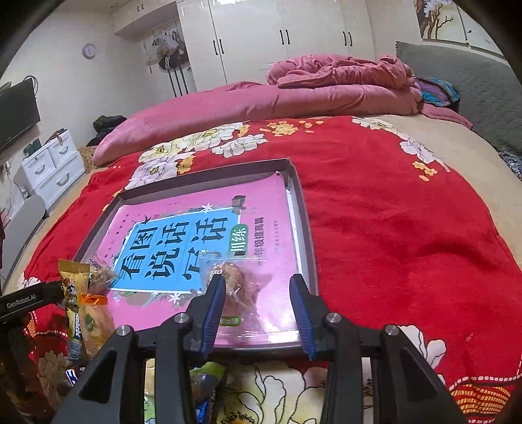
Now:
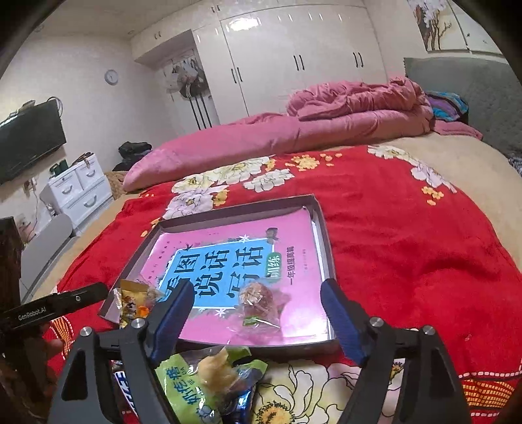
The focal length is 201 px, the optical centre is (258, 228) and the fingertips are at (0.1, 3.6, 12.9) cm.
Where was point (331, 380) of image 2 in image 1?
[309, 389]
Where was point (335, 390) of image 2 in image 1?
[314, 402]
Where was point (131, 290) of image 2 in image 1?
[71, 271]
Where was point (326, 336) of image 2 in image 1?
[297, 334]
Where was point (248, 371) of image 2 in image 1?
[199, 378]
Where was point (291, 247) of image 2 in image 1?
[260, 218]
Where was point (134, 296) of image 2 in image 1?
[74, 278]
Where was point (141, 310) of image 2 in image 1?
[80, 296]
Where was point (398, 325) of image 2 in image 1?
[391, 316]
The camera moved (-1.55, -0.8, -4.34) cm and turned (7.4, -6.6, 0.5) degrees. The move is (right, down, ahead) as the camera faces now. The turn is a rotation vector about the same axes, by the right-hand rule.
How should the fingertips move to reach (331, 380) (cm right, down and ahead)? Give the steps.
Match in image 1: (309, 389)
Lens distortion: noticeable, but triangulation still works here
Corrected for the turn = (309, 389) rotated by (-7.4, 6.6, -0.5) degrees = (345, 444)
Disparity in y = 444 - 380 = 64 px
Pixels from centre = 444 - 228 = 216 px
Depth = (focal length × move down - pixels from centre × move ahead) / disparity = (201 × (-0.8) - 216 × (-4.34)) / 64 = (-160.8 - (-937.44)) / 64 = 776.64 / 64 = 12.1 cm
Right of the camera ≈ 6.0 cm
Down from the camera ≈ 12.4 cm
From the fingertips = (right, down, depth) - fingertips = (6.0, 12.4, 12.1) - (0.1, 3.6, 12.9) = (5.9, 8.8, -0.8) cm
Between the fingers? no
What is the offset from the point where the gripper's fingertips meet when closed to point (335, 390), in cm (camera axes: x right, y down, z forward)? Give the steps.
Match in image 1: (314, 402)
Lens distortion: noticeable, but triangulation still works here
Corrected for the turn = (314, 402) rotated by (-7.4, 6.6, -0.5) degrees = (352, 463)
Disparity in y = 463 - 390 = 73 px
Pixels from centre = 463 - 228 = 235 px
Depth = (focal length × move down - pixels from centre × move ahead) / disparity = (201 × (-0.8) - 235 × (-4.34)) / 73 = (-160.8 - (-1019.9)) / 73 = 859.1 / 73 = 11.8 cm
Right of the camera ≈ 6.5 cm
Down from the camera ≈ 13.7 cm
From the fingertips = (right, down, depth) - fingertips = (6.5, 13.7, 11.8) - (0.1, 3.6, 12.9) = (6.4, 10.1, -1.1) cm
Between the fingers? no
